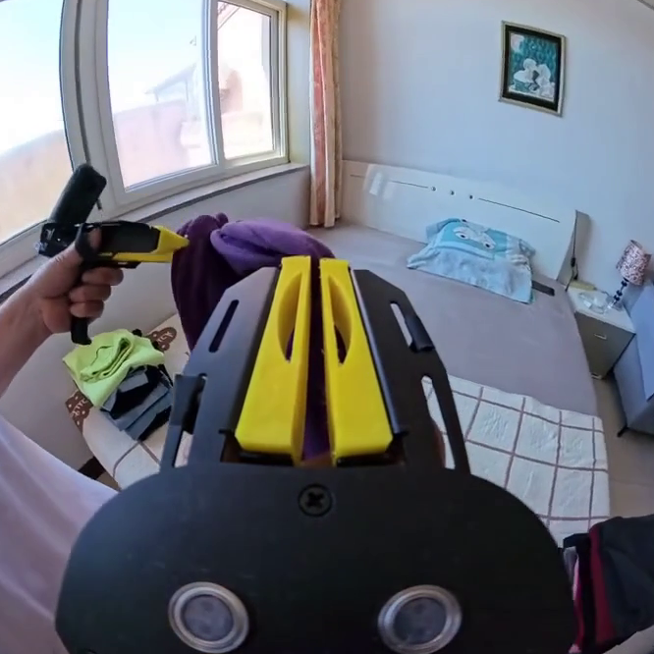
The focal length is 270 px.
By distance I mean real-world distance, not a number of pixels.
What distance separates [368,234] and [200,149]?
55.86 inches

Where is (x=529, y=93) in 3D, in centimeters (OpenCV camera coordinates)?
(145.3, -156.7, 114.2)

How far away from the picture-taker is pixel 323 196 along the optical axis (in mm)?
2076

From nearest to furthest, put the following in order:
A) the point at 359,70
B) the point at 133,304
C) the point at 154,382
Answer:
the point at 154,382
the point at 133,304
the point at 359,70

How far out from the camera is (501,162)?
153.2 cm

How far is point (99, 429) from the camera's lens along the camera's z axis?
78.4 cm

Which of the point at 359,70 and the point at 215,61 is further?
the point at 359,70

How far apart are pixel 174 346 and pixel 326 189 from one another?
1647 millimetres

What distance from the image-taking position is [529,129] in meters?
1.290

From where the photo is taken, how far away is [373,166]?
201.8 centimetres

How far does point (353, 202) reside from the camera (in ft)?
7.421

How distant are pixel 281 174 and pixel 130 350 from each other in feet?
5.061

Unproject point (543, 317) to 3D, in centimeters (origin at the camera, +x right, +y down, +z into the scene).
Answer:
(125.2, -1.8, 130.8)

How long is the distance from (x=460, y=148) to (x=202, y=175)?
1.834m

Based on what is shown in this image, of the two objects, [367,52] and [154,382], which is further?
[367,52]

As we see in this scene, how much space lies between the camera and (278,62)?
59.15 inches

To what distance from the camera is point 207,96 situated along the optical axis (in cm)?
119.3

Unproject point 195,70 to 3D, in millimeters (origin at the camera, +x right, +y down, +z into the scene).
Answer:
(-778, -1474, 1042)

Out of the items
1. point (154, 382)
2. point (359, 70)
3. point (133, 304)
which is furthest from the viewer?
point (359, 70)

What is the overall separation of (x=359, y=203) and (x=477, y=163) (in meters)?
1.047

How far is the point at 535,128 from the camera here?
126.3 centimetres

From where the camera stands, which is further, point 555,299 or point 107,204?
point 555,299

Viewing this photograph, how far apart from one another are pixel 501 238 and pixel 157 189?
2.246m
